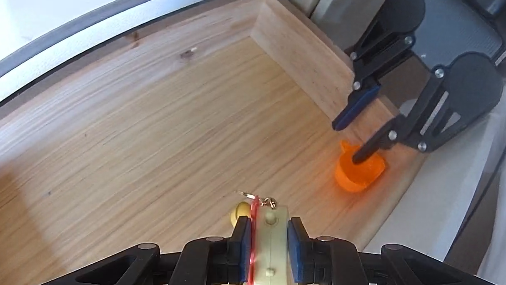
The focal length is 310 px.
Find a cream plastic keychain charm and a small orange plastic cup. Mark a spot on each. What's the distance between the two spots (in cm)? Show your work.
Cream plastic keychain charm: at (271, 262), depth ≈ 11.9 cm
Small orange plastic cup: at (358, 172), depth ≈ 27.1 cm
Gap across the image ≈ 8.4 cm
Depth gap = 27.1 - 11.9 = 15.2 cm
Total distance = √(gap across the image² + depth gap²) = √(8.4² + 15.2²) = 17.4 cm
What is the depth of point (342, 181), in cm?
26.8
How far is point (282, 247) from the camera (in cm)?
12.3
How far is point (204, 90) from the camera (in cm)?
28.4
